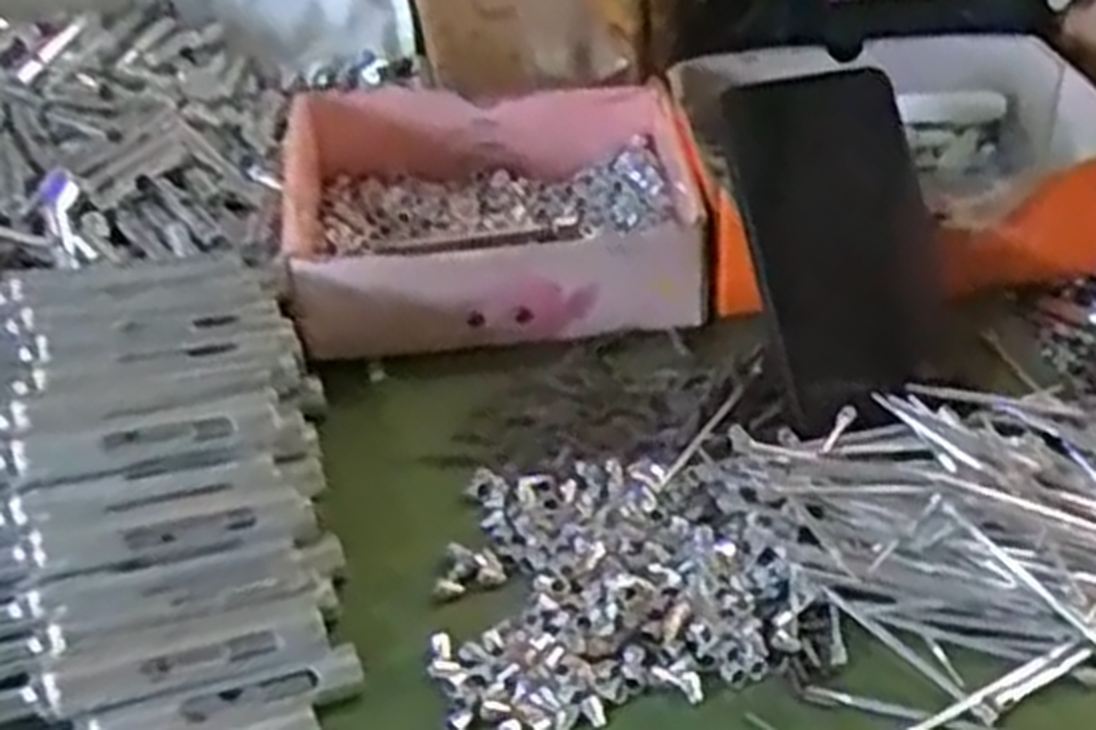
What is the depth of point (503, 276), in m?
0.58
